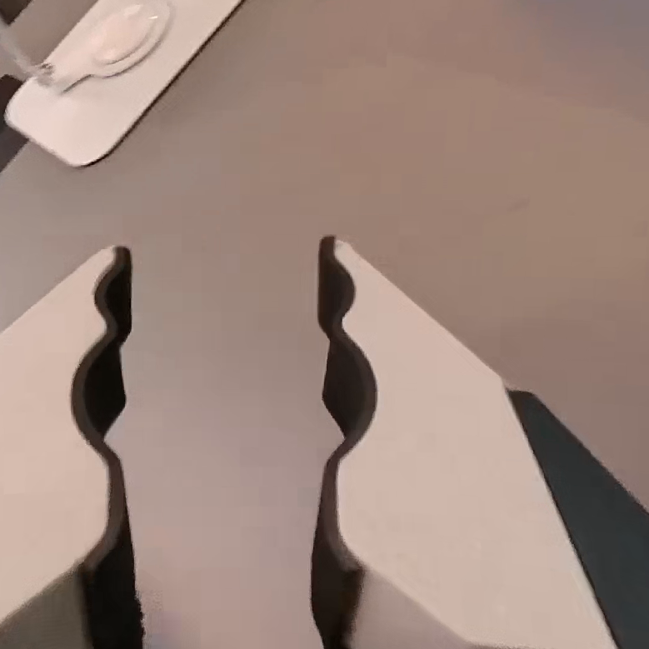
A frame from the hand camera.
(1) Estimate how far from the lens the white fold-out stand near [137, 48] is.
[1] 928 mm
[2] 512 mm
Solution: [2]
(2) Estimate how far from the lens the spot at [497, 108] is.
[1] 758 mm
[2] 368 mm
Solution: [2]
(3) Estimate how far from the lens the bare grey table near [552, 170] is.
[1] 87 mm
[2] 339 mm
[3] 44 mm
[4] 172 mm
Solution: [2]
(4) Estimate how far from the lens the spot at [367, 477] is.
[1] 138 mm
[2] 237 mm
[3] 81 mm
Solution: [3]
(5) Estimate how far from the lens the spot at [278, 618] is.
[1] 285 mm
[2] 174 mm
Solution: [1]
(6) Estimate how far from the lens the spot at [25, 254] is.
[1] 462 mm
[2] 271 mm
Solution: [1]
